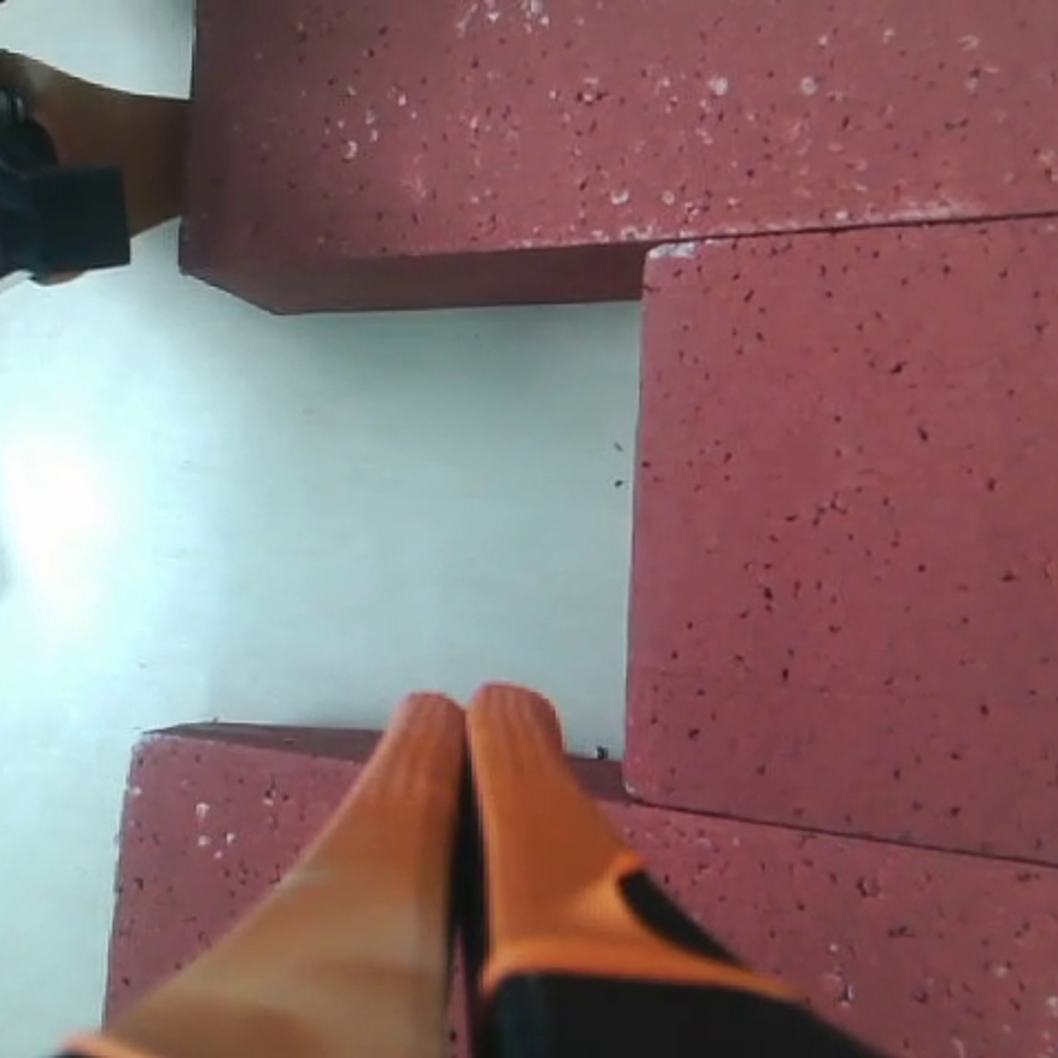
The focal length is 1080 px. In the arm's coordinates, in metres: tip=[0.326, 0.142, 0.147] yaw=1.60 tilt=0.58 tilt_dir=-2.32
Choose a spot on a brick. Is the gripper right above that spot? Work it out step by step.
Brick: pixel (935, 953)
Where the gripper would land: (691, 662)
Error right in the picture ≈ 0.045 m
Error up in the picture ≈ -0.049 m
Picture right, in the arm's axes = (cos(yaw), sin(yaw)) = (cos(1.60), sin(1.60)) = (-0.029, 1.000)
Picture up, in the arm's axes = (-sin(yaw), cos(yaw)) = (-1.000, -0.029)
Move = error right * picture right + error up * picture up = 0.045 * (-0.029, 1.000) + (-0.049) * (-1.000, -0.029) = (0.048, 0.046) m
Target = tip + move = (0.326, 0.142) + (0.048, 0.046) = (0.374, 0.188) m
Length of the move = sqrt(0.048^2 + 0.046^2) = 0.066 m
Lined up (within 0.02 m)? 0.066 >= 0.02, so no
